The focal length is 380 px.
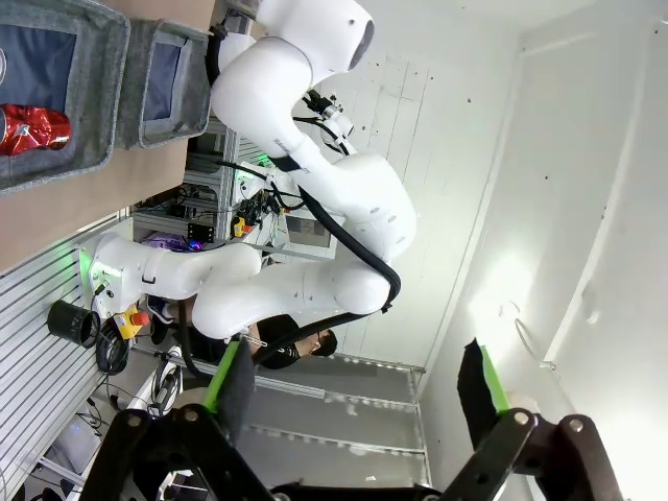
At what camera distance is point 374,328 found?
14.120ft

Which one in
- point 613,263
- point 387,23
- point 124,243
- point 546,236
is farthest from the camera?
point 387,23

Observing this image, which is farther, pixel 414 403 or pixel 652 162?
pixel 414 403

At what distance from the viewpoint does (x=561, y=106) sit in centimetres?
242.7

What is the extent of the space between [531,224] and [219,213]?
227.7 cm

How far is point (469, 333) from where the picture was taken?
3480 millimetres

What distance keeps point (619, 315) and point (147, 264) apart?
2067 millimetres

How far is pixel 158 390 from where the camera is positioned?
3.467ft

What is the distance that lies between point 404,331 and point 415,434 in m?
1.227

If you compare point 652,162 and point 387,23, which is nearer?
point 652,162

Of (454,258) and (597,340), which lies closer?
(597,340)

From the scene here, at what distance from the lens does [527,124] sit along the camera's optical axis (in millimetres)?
2966

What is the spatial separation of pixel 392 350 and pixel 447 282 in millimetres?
1061

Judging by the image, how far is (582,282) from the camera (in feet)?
6.217

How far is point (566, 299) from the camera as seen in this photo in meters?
2.071

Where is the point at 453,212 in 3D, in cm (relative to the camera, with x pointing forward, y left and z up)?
(374.5, -117.7, 43.5)

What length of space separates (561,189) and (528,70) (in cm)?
148.4

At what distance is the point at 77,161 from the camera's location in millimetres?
446

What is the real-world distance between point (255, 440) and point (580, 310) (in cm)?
268.4

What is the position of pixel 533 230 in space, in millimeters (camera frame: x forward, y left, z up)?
(2643, -1499, 190)

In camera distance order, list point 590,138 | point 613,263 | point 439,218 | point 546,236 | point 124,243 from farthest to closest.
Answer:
point 439,218
point 546,236
point 590,138
point 613,263
point 124,243

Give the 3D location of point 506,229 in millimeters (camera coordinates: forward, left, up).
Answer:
(3139, -1494, 229)

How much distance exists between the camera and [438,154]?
141.25 inches
